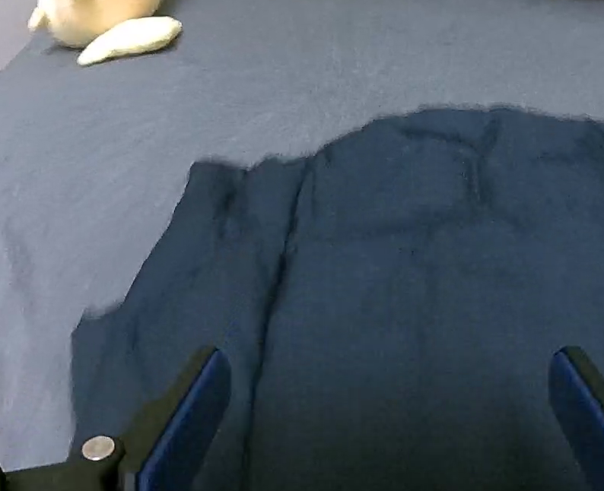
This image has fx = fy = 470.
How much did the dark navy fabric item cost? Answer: Can't tell from the photo.
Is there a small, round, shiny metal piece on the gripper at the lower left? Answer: Yes, there is.
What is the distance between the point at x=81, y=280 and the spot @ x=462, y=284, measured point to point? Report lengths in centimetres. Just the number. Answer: 21.8
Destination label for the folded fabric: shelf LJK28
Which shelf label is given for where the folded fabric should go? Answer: LJK28
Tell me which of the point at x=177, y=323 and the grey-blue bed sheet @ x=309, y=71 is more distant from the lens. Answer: grey-blue bed sheet @ x=309, y=71
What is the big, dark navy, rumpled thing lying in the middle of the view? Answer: It is a piece of dark fabric, possibly a garment or a cloth.
